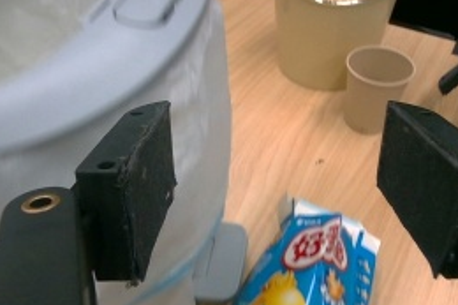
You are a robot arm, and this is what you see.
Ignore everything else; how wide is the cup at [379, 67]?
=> 56mm
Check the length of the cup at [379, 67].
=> 100mm
